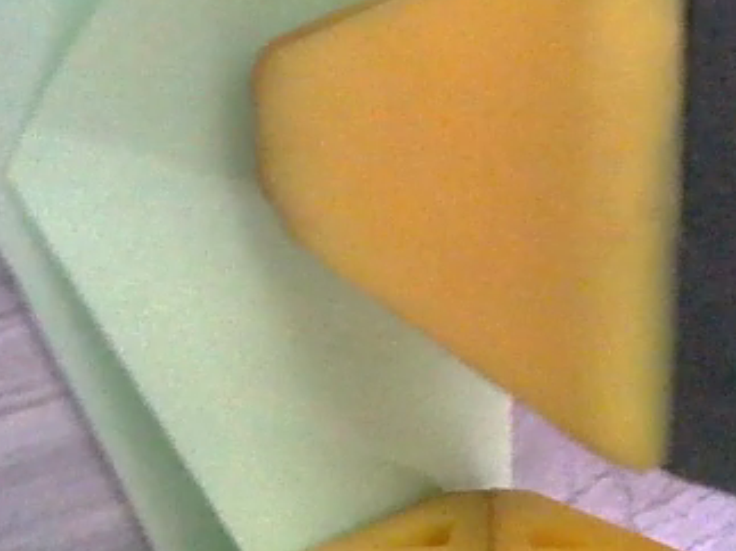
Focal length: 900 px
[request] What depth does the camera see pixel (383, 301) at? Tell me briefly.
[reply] Maybe 67 mm.
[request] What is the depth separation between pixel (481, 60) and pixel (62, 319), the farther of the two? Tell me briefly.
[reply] Approximately 24 mm.
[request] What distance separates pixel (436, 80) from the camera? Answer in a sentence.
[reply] It's roughly 58 mm from the lens.
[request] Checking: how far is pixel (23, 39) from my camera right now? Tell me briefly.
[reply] 71 mm or so.
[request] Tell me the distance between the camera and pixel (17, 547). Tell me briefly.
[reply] About 81 mm from the camera.
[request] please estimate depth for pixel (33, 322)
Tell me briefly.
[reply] 77 mm.
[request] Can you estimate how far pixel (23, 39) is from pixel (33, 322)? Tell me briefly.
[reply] Around 23 mm.
